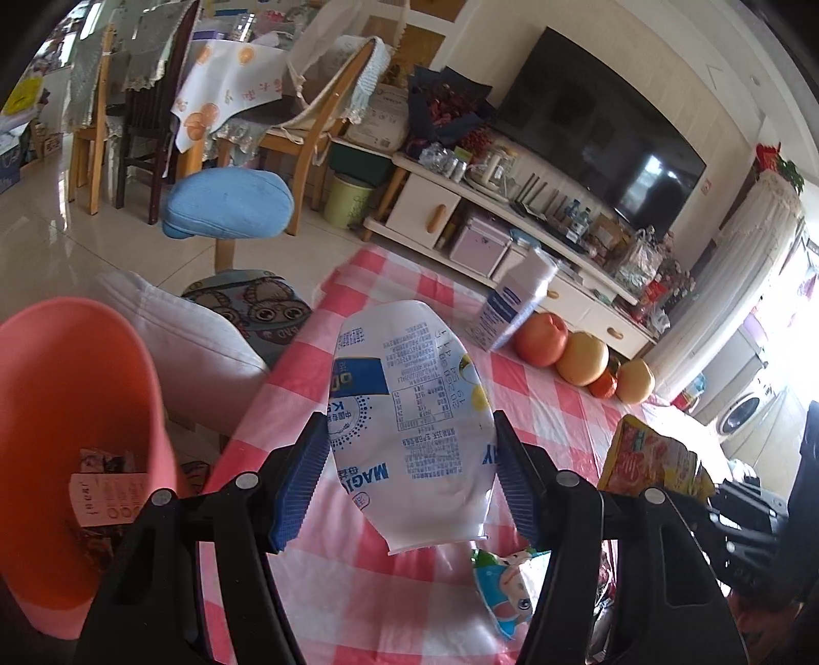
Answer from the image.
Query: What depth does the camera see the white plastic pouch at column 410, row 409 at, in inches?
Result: Approximately 4.2 in
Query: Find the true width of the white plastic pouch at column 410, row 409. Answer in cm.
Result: Approximately 5.8 cm
